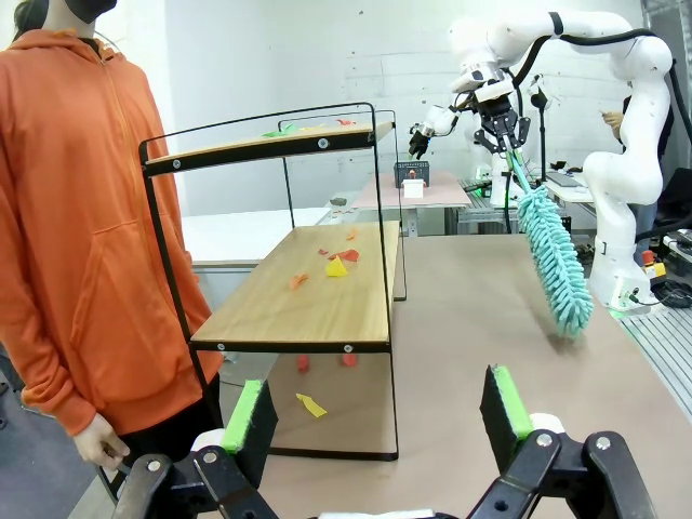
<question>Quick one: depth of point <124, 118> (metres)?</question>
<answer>Roughly 0.529 m from the viewpoint.</answer>
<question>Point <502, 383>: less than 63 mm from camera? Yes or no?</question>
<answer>No.</answer>
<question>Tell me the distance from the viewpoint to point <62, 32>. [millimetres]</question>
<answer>It's about 397 mm away.</answer>
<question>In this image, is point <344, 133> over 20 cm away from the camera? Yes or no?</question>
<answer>Yes.</answer>
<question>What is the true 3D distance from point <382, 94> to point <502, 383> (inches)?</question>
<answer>I'd say 140.4 in.</answer>
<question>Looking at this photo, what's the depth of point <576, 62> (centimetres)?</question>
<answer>Its depth is about 287.8 cm.</answer>
